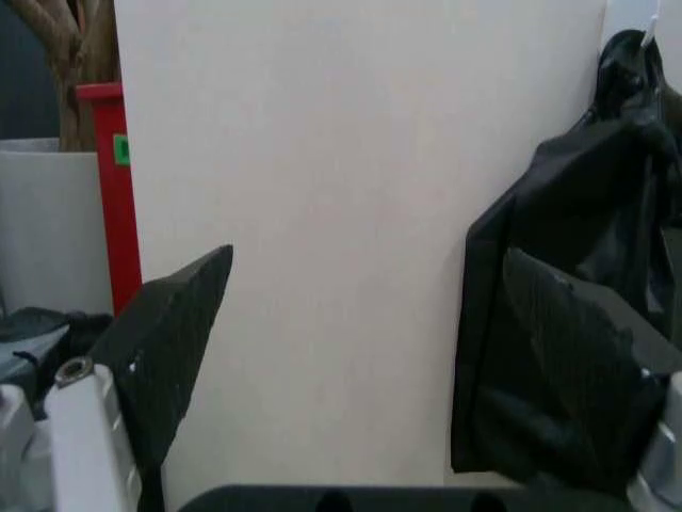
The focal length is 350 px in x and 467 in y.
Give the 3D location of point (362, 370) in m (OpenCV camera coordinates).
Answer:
(0.036, 0.121, 0.496)

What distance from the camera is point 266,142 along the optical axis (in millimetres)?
449

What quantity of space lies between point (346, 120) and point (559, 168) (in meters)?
0.247

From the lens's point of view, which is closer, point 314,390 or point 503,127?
point 503,127

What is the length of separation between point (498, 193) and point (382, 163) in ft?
0.484

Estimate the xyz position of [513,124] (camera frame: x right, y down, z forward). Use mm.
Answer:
(210, -121, 412)

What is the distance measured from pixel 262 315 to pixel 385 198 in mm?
213

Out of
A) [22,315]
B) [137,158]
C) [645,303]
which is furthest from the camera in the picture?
[22,315]

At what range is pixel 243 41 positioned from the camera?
1.402 feet

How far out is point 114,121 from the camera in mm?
615

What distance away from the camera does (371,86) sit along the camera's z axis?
42.2 centimetres

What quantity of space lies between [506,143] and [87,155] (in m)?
0.769

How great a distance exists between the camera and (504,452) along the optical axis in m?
0.452

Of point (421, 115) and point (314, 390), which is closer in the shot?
point (421, 115)

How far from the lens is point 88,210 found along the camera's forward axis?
0.710 m

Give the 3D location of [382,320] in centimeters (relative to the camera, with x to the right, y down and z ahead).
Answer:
(6.1, 6.5, 47.8)

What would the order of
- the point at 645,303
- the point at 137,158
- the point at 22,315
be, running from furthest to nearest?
the point at 22,315 → the point at 137,158 → the point at 645,303

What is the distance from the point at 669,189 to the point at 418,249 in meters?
0.260

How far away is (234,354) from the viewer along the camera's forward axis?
51.3 centimetres

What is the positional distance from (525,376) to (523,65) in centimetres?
28.1

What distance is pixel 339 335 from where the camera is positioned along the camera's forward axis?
0.490 meters

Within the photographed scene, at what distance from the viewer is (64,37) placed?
757 millimetres

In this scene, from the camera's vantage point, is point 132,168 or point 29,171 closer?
point 132,168
